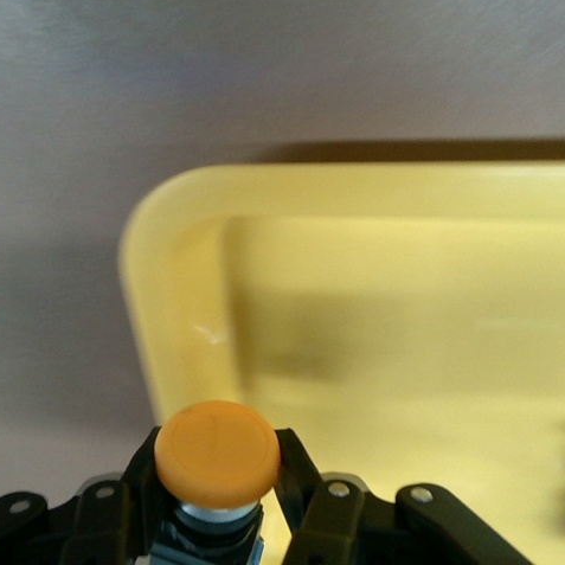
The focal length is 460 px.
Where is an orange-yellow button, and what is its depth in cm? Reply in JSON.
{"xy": [217, 449], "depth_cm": 13.7}
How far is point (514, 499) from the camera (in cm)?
20.9
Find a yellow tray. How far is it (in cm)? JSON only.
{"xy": [424, 316], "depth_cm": 16.8}
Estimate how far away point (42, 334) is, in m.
0.213
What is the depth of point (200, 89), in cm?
14.1
